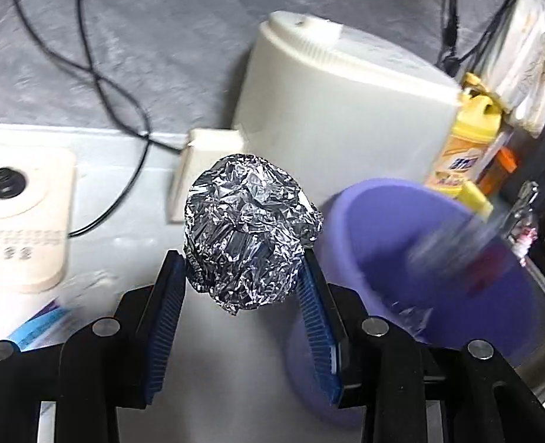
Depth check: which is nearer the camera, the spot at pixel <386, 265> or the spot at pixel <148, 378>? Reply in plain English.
The spot at pixel <148, 378> sits closer.
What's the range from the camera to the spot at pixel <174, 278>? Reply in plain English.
Somewhere near 106 mm.
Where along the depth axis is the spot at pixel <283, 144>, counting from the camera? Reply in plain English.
The depth is 305 mm.
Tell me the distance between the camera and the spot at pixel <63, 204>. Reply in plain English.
Depth: 359 mm.
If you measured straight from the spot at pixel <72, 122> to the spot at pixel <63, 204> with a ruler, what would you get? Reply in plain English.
About 135 mm.
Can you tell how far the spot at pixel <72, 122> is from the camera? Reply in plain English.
Its depth is about 422 mm.
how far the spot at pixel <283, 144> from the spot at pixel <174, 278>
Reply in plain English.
220 mm or so.
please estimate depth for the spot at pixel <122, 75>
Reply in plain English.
The spot at pixel <122, 75> sits about 403 mm away.
